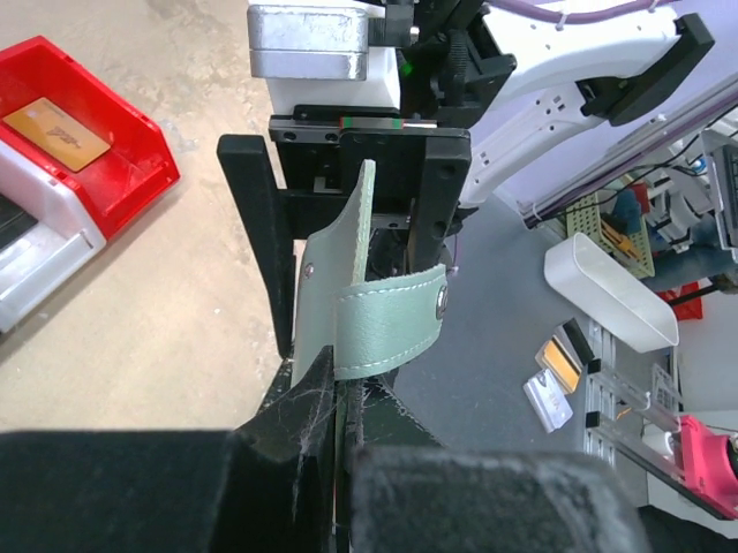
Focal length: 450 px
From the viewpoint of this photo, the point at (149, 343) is 469 mm away.
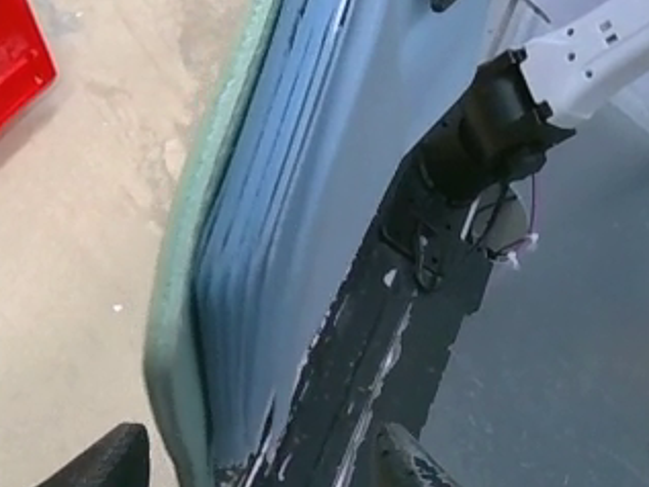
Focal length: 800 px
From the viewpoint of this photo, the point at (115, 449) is 122 mm away.
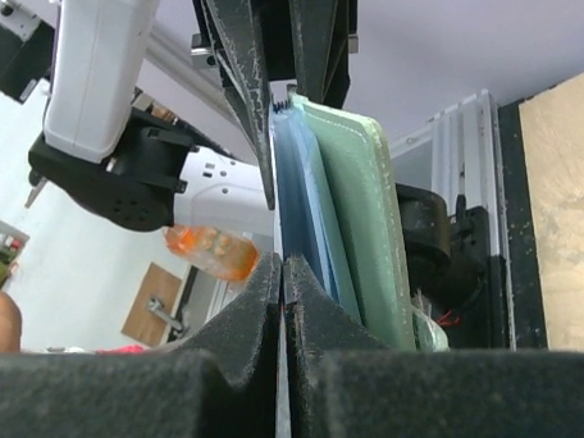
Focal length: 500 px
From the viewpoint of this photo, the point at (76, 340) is 2506 mm away.
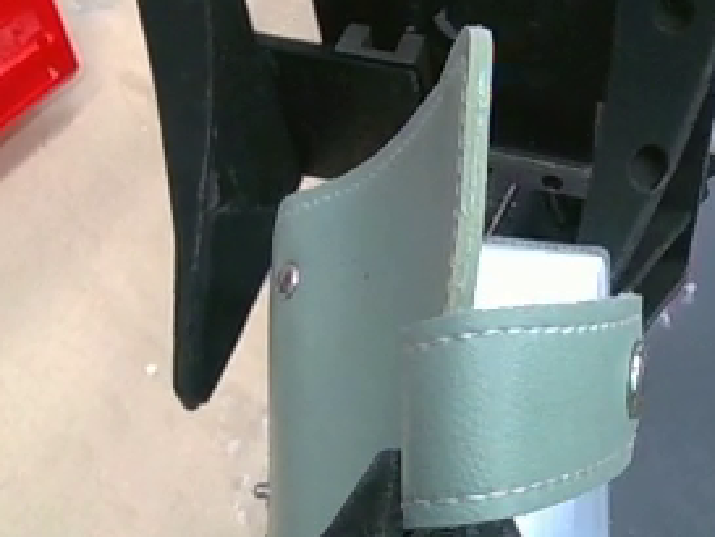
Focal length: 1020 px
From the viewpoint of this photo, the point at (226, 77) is 242 mm away.
